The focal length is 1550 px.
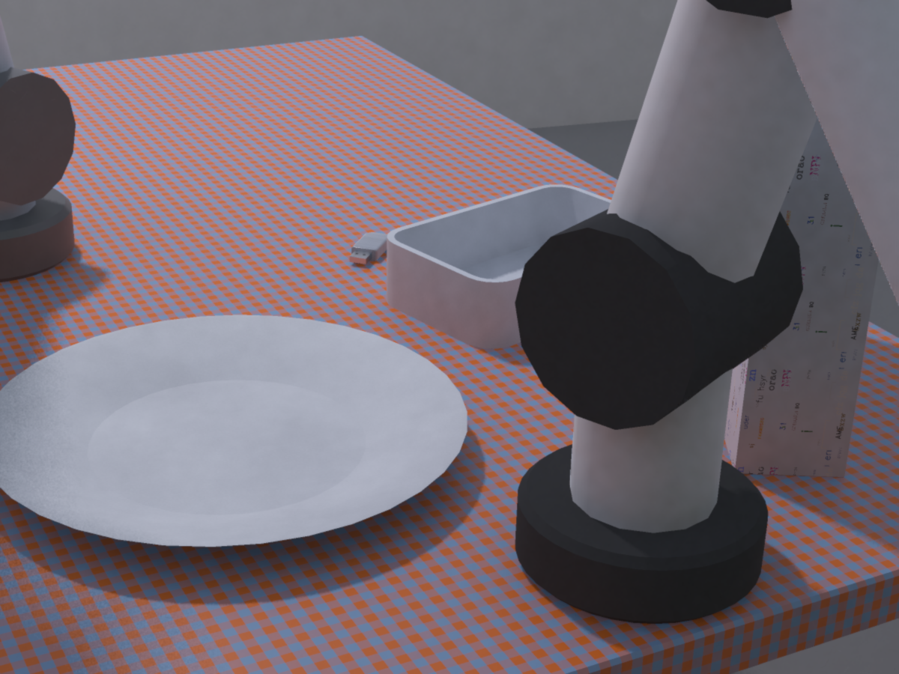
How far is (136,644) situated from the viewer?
2.182 ft

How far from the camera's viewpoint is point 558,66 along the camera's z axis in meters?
3.384

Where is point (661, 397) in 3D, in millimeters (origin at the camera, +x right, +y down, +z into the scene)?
(87, 25, 638)

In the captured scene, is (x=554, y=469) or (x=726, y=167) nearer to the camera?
(x=726, y=167)

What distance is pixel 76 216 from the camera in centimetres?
112.4

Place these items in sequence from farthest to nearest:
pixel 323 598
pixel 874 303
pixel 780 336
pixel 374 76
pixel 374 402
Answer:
pixel 874 303 → pixel 374 76 → pixel 374 402 → pixel 780 336 → pixel 323 598

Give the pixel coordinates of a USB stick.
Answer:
(368, 248)

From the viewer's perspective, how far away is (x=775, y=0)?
549 millimetres

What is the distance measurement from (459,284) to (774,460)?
229 mm

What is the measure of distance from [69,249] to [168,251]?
0.067 meters

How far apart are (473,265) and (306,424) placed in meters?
0.251

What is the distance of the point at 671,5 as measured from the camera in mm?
3417

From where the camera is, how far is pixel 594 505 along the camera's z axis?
0.699m

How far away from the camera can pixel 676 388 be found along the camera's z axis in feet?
2.071

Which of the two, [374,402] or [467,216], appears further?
[467,216]

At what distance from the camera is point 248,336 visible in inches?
35.89

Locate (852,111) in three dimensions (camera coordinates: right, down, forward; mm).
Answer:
(137, -77, 525)

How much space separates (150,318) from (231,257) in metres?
0.110
